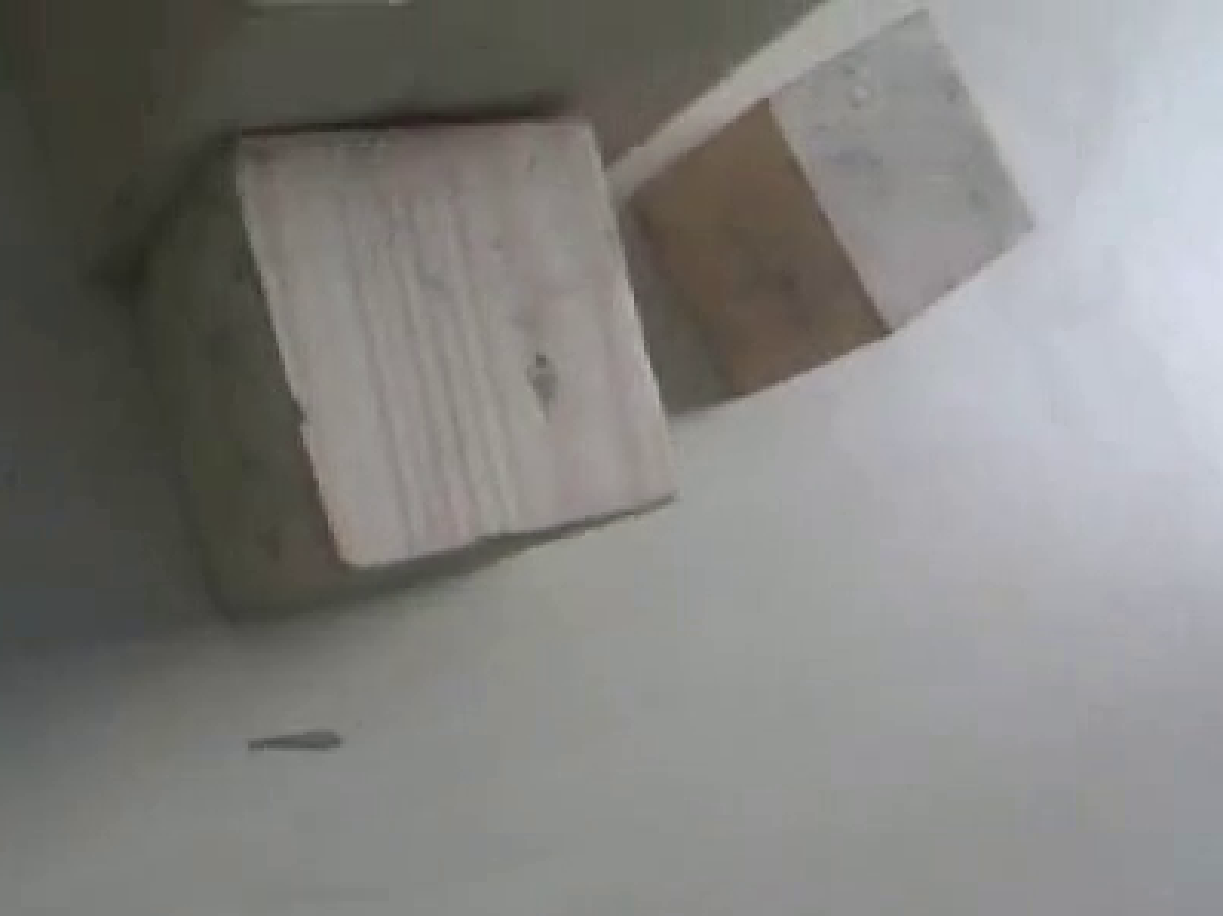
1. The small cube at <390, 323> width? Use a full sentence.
Side to side, the width of the small cube at <390, 323> is about 64 millimetres.
